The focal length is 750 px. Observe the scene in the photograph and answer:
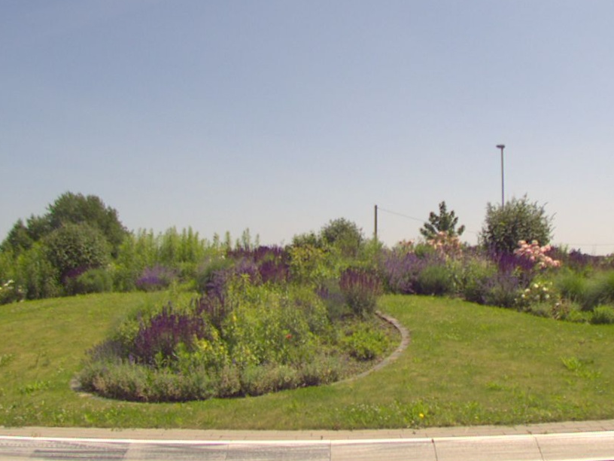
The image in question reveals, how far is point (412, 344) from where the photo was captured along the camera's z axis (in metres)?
9.53

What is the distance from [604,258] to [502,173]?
70.4ft

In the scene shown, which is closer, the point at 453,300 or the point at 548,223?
the point at 453,300

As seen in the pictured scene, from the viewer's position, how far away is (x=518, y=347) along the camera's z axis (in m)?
9.10

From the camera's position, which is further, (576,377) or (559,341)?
(559,341)

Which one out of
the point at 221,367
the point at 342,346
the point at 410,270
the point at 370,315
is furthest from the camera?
the point at 410,270

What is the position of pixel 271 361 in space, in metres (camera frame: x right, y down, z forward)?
(-0.40, 1.43, 8.40)

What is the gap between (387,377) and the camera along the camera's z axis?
7.87 m

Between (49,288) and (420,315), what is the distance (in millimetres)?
9659

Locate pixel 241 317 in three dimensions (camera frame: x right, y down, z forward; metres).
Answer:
(-0.77, 1.00, 8.87)

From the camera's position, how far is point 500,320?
10841 mm

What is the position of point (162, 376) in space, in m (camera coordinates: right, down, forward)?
(-1.46, 1.43, 7.55)

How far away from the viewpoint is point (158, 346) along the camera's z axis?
8.24m

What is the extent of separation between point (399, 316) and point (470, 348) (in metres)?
2.21

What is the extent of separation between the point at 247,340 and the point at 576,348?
4.06m

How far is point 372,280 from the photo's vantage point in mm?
11352

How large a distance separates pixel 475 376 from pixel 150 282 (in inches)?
394

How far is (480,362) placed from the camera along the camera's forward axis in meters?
8.44

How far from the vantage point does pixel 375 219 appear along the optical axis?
52.7 meters

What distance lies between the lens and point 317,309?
985 centimetres

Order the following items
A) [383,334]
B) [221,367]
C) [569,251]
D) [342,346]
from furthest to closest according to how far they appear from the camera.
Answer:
[569,251]
[383,334]
[342,346]
[221,367]

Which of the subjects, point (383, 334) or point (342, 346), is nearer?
point (342, 346)

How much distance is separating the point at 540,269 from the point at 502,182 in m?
29.1
